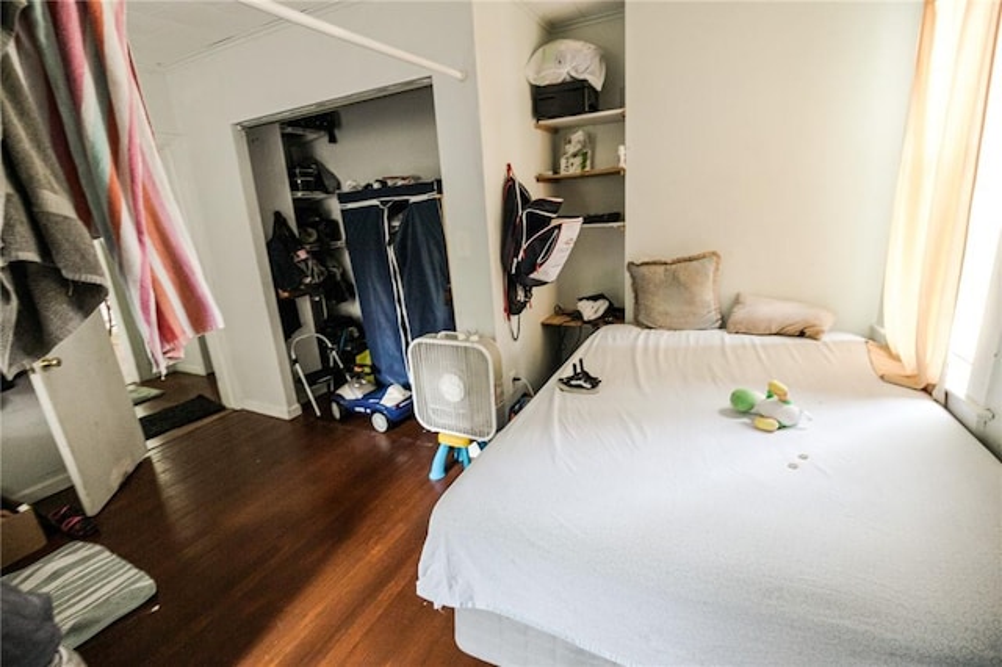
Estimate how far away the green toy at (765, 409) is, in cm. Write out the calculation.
Opposite edges: (730, 408), (799, 408)
Actual size ≈ 23.4 cm
Size in pixels = 799 − 730 = 69 px
Focal length ≈ 430 px
Depth = focal length × actual size ÷ size in pixels = 430 × 23.4 ÷ 69 = 145.8 cm
